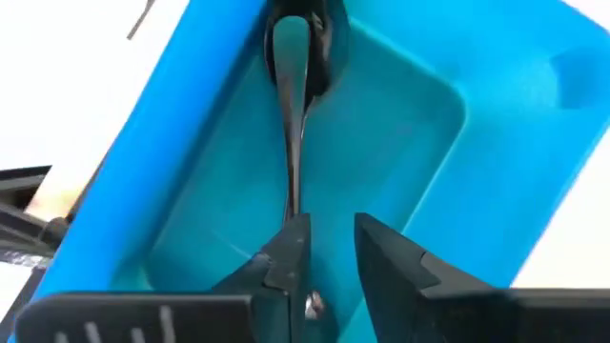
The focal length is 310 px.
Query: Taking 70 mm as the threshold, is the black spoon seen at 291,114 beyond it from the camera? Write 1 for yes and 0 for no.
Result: 1
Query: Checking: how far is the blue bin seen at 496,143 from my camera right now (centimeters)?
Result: 13.1
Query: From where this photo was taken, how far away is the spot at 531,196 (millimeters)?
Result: 102
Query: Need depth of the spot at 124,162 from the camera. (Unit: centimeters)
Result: 9.6
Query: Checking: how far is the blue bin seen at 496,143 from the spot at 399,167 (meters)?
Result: 0.044
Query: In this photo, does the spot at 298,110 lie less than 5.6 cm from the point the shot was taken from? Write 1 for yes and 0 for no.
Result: 0
